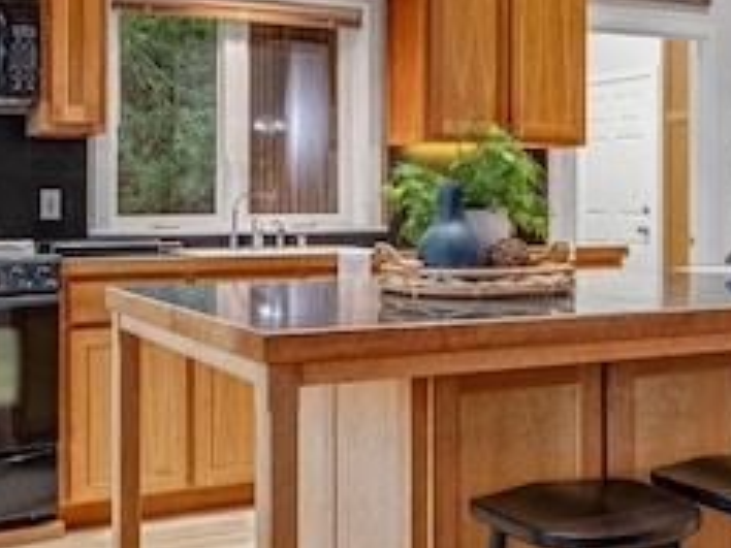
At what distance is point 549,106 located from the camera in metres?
5.34

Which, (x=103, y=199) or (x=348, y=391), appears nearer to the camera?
(x=348, y=391)

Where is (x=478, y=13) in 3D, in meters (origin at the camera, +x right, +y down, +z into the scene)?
(0.48, -1.12, 5.15)

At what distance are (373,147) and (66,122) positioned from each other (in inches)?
57.7

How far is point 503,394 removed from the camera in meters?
2.55

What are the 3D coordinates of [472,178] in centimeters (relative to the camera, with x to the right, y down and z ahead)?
(24, -22, 277)

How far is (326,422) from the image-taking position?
2.84m

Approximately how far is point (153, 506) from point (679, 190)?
13.3 feet

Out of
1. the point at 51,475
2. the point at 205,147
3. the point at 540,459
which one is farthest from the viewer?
the point at 205,147

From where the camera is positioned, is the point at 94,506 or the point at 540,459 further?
the point at 94,506

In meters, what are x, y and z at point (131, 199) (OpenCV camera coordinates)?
(-0.95, -0.31, 4.94)

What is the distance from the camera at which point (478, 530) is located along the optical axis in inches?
101

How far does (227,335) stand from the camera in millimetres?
2105

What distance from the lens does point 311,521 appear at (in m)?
2.97

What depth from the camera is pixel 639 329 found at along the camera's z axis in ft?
7.59

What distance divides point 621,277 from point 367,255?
50.2 inches

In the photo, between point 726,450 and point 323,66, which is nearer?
point 726,450

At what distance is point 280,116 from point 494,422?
9.71 ft

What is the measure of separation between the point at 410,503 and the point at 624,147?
5535 mm

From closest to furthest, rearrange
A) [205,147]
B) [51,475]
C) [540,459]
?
[540,459], [51,475], [205,147]

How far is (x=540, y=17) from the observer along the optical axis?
530 centimetres

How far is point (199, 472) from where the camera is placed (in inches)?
178

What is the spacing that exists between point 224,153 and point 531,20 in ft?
4.78
